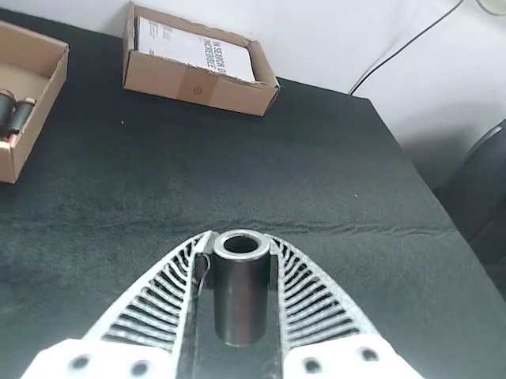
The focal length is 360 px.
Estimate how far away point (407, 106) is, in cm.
71.9
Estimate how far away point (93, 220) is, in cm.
30.4
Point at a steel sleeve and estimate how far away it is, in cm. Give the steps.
Location: (239, 292)
Edges: (240, 230), (240, 346)
Size in the image = 346 − 230 = 116 px
Actual size ≈ 4.1 cm
Distance = focal length × actual size ÷ size in the image = 360 × 4.1 ÷ 116 = 12.7 cm
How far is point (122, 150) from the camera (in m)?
0.367
